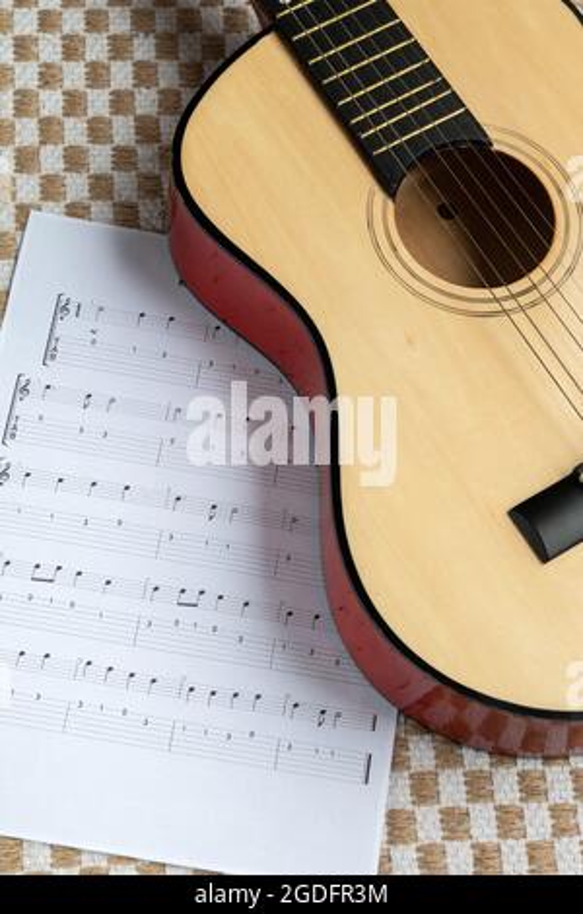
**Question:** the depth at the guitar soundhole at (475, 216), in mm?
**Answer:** The guitar soundhole at (475, 216) sits about 1028 mm away.

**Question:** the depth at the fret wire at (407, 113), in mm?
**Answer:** The fret wire at (407, 113) sits about 995 mm away.

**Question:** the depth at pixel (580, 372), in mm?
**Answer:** Pixel (580, 372) sits about 957 mm away.

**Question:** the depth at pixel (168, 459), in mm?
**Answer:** Pixel (168, 459) sits about 1038 mm away.

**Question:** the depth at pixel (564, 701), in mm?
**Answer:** Pixel (564, 701) sits about 913 mm away.

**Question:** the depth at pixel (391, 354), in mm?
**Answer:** Pixel (391, 354) sits about 961 mm away.

